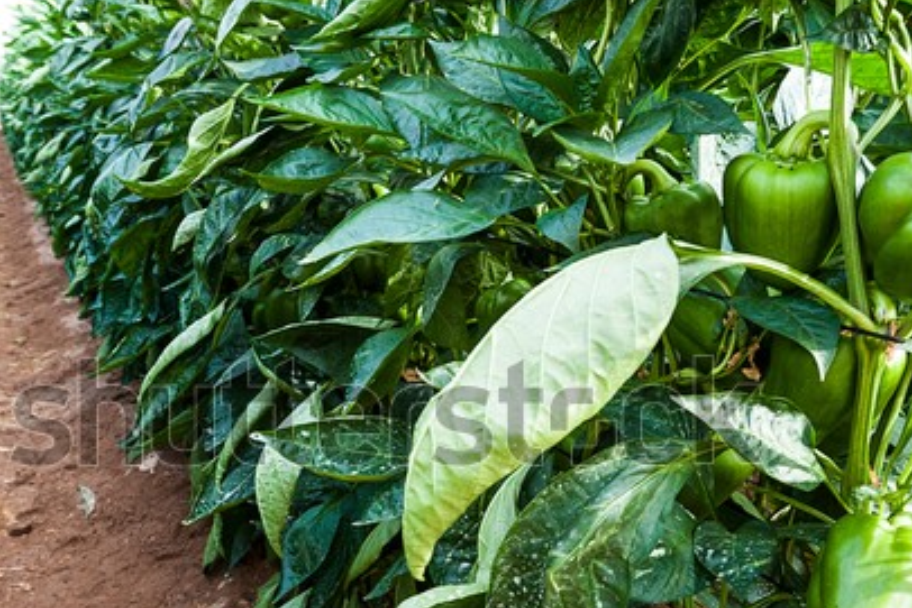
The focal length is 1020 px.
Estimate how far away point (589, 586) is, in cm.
51.8
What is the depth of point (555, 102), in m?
0.605
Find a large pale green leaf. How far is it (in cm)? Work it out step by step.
Pixel: (533, 382)
Opposite edges: (403, 535), (668, 243)
Size in pixels = sqrt((668 - 403)^2 + (535 - 243)^2) = 394 px
True size ≈ 17.1 cm
Distance from the camera = focal length * true size / size in pixels = 1020 * 17.1 / 394 = 44.3 cm
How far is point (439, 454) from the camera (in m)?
0.447
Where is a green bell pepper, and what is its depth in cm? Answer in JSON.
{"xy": [881, 604], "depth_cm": 45.8}
